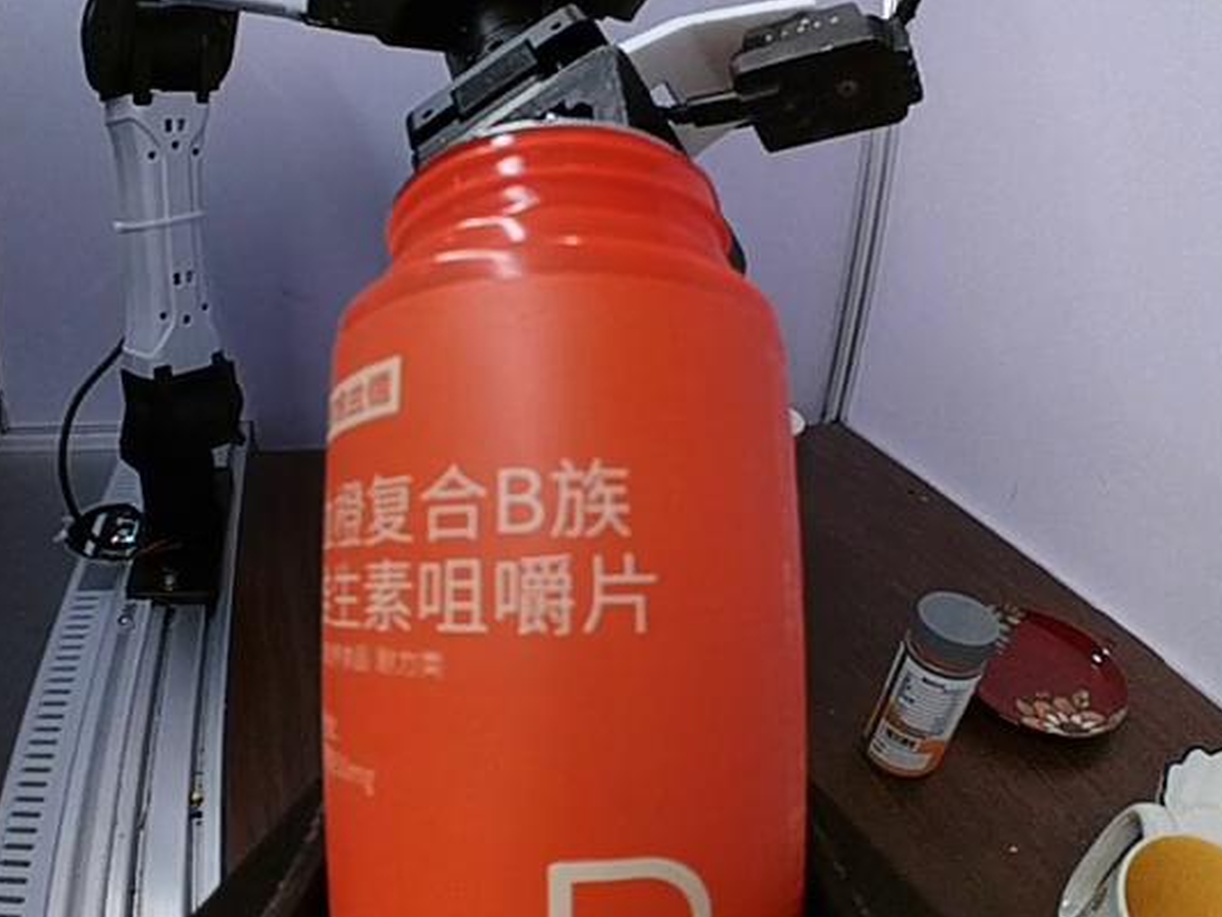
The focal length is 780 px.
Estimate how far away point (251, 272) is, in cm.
72.5
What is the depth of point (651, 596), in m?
0.061
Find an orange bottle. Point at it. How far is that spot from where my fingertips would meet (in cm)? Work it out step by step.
Where the fingertips would meet: pixel (563, 814), depth ≈ 9.2 cm
Orange bottle: pixel (563, 584), depth ≈ 6.1 cm
Forward = object depth − fingertip depth = 6.1 − 9.2 = -3.1 cm
Right of the fingertips ≈ -0.1 cm
Down from the fingertips ≈ -4.0 cm
Distance = √(forward² + right² + down²) = √((-3.1)² + (-0.1)² + (-4.0)²) = 5.1 cm
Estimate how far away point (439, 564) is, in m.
0.064
